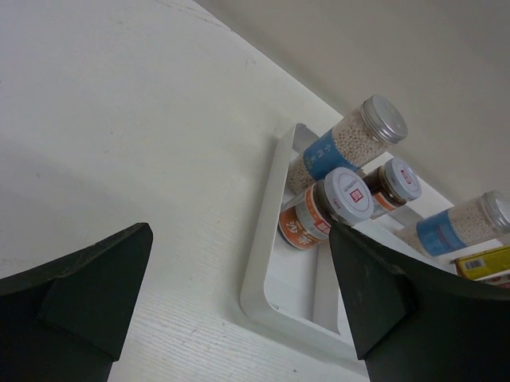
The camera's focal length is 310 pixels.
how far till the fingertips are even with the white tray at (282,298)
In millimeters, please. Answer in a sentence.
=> Depth-wise, along the approach, the white tray at (282,298) lies in front of the fingers by 41 mm.
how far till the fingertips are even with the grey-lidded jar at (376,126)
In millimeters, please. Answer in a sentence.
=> Depth-wise, along the approach, the grey-lidded jar at (376,126) lies in front of the fingers by 173 mm.
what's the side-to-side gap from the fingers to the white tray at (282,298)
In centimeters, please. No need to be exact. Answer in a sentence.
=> I need to move sideways to line up with the white tray at (282,298), and the move is 4 cm right.
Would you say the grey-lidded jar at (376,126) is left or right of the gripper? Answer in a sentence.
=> Horizontally, the grey-lidded jar at (376,126) is offset from the gripper to the right.
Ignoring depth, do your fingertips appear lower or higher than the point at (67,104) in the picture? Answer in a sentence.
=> The fingertips are lower in the picture.
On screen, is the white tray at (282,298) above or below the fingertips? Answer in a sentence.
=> The white tray at (282,298) appears below the fingertips in the 2D image.
